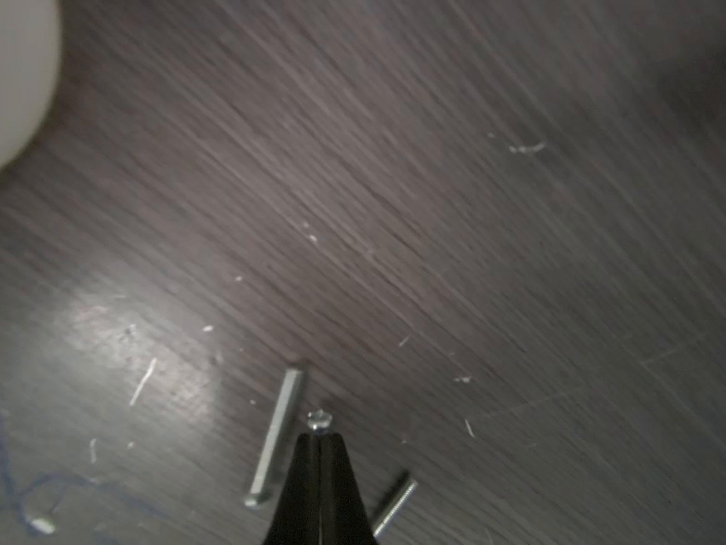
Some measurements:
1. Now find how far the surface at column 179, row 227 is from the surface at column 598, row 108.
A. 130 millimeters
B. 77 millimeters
A. 130 millimeters
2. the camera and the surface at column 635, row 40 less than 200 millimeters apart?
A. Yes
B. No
A. Yes
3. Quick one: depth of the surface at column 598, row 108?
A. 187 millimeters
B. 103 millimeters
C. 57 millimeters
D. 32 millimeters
B. 103 millimeters
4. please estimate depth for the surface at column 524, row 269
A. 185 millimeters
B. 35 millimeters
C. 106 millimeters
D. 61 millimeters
C. 106 millimeters
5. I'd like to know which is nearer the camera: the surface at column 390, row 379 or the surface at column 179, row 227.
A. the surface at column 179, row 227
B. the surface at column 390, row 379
A. the surface at column 179, row 227
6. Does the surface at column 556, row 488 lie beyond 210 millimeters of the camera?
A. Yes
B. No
B. No
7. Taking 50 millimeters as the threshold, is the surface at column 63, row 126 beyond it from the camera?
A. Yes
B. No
A. Yes
